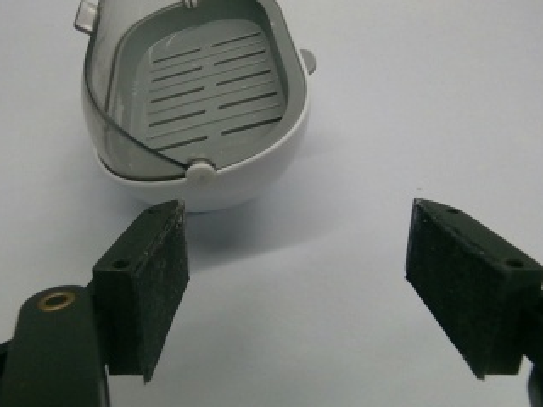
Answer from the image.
[request] Is point [238, 58] in excess of 41 centimeters from the lens?
[reply] no
[request] How far from the camera would you say point [202, 133] is in centimeters?
[reply] 15.2 centimeters
[request] Checking: how far is point [347, 390] from point [236, 278] in centimeters?
[reply] 5.8 centimeters
[request] please estimate depth for point [528, 102]
(Unit: centimeters)
[reply] 25.2 centimeters
[request] What's the distance from my viewpoint to point [347, 390] in centimeters?
[reply] 13.0 centimeters
